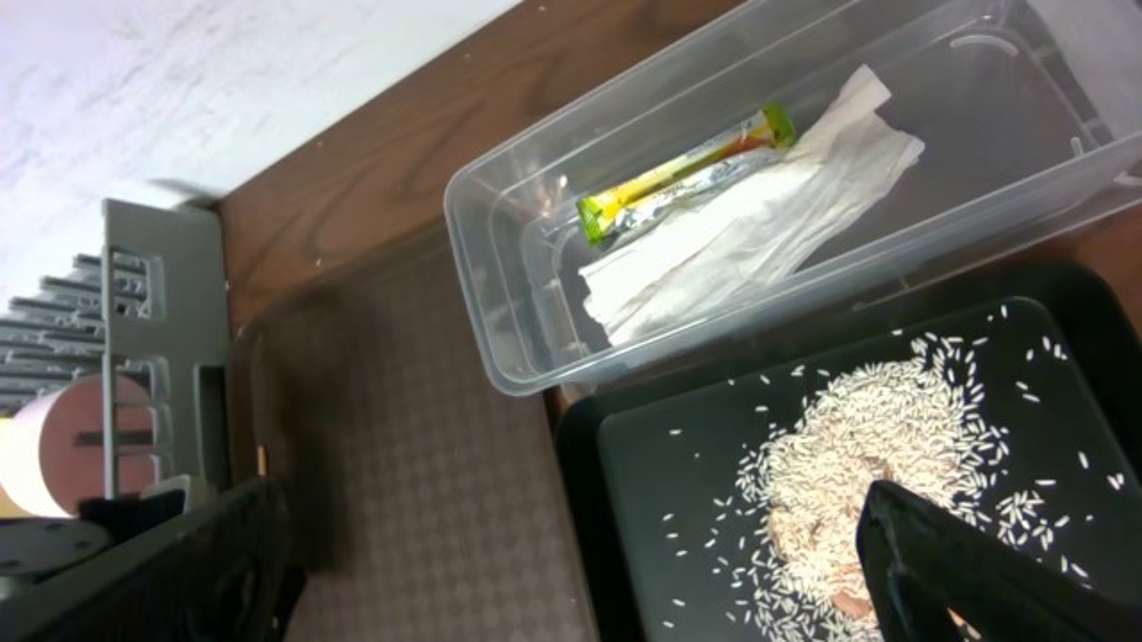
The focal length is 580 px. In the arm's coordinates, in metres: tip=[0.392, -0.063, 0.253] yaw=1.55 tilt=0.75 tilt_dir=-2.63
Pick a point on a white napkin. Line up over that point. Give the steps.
White napkin: pixel (727, 246)
Spot straight below the gripper: (766, 466)
Error right in the picture: about -0.013 m
Error up in the picture: about 0.126 m
Picture right, in the arm's axes = (cos(yaw), sin(yaw)) = (cos(1.55), sin(1.55)) = (0.021, 1.000)
Picture up, in the arm's axes = (-sin(yaw), cos(yaw)) = (-1.000, 0.021)
Move = error right * picture right + error up * picture up = -0.013 * (0.021, 1.000) + 0.126 * (-1.000, 0.021) = (-0.126, -0.010) m
Target = tip + move = (0.392, -0.063) + (-0.126, -0.010) = (0.266, -0.073) m
Distance to move = sqrt((-0.126)^2 + (-0.010)^2) = 0.126 m
Lined up already (within 0.02 m)? 0.126 >= 0.02, so no
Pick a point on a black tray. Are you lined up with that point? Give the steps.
Black tray: pixel (636, 478)
Spot straight below the gripper: (766, 466)
Error right in the picture: about -0.077 m
Error up in the picture: about -0.010 m
Picture right, in the arm's axes = (cos(yaw), sin(yaw)) = (cos(1.55), sin(1.55)) = (0.021, 1.000)
Picture up, in the arm's axes = (-sin(yaw), cos(yaw)) = (-1.000, 0.021)
Move = error right * picture right + error up * picture up = -0.077 * (0.021, 1.000) + (-0.010) * (-1.000, 0.021) = (0.008, -0.077) m
Target = tip + move = (0.392, -0.063) + (0.008, -0.077) = (0.400, -0.140) m
Distance to move = sqrt(0.008^2 + (-0.077)^2) = 0.077 m
Lined up (within 0.02 m)? 0.077 >= 0.02, so no
